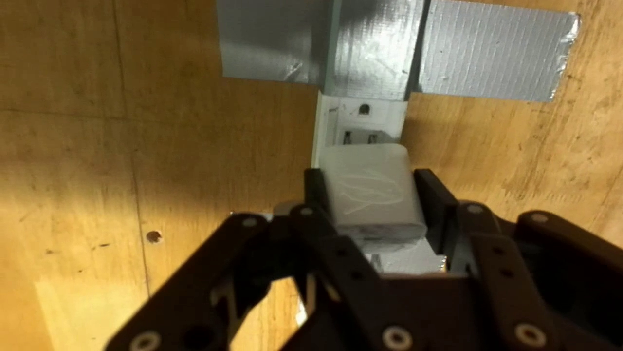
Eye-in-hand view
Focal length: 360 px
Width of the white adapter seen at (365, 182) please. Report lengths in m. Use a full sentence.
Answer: The width across the white adapter seen at (365, 182) works out to 0.039 m.
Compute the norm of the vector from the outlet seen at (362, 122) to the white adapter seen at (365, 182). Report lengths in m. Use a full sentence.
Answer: The direct distance between the outlet seen at (362, 122) and the white adapter seen at (365, 182) works out to 0.037 m.
